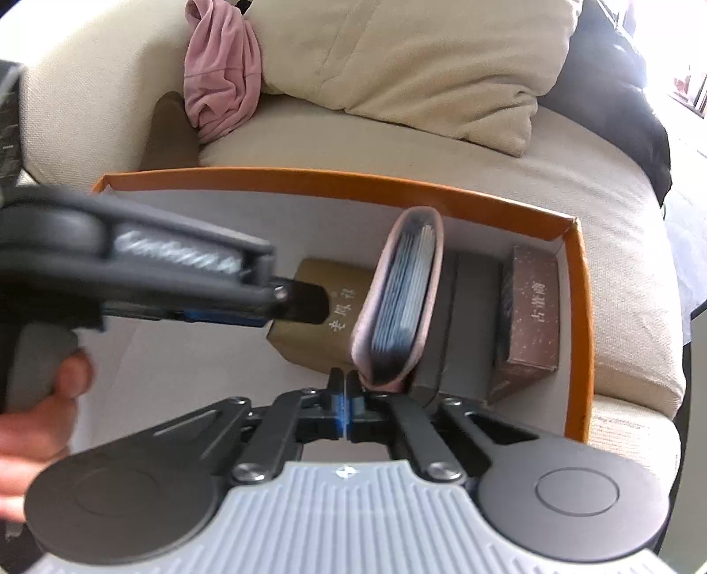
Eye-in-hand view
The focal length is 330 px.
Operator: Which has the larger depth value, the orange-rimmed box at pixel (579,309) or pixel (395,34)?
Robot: pixel (395,34)
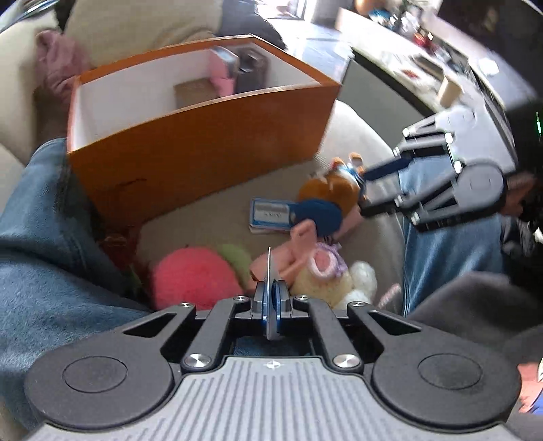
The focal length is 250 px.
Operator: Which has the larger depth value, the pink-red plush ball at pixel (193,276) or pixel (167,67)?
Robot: pixel (167,67)
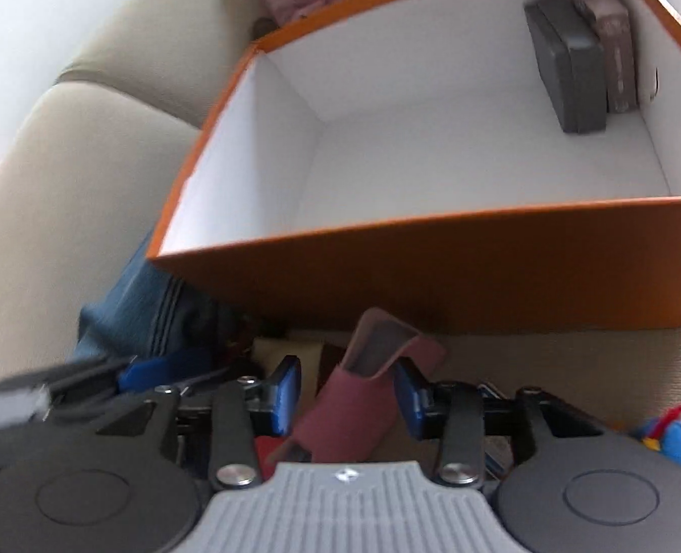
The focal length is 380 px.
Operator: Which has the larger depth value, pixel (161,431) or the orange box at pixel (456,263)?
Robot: the orange box at pixel (456,263)
